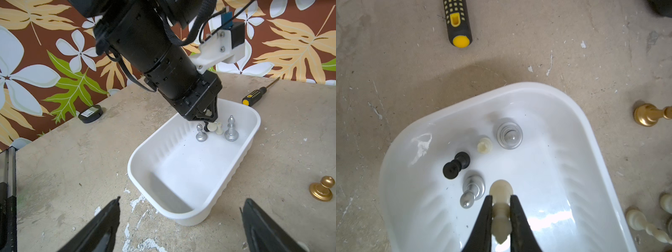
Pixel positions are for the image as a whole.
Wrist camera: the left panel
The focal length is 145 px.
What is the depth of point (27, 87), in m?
0.50
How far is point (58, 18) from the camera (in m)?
0.50
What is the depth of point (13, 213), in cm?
31.3
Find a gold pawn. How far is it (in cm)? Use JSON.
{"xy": [322, 189], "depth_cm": 20.7}
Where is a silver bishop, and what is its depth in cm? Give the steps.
Position in the image: (231, 130)
Edges: (227, 120), (233, 141)
Apparent span = √((233 - 227)² + (141 - 120)²) = 22 px
Physical span ≈ 4.6 cm
Depth = focal length × physical span / apparent span = 145 × 4.6 / 22 = 30.3 cm
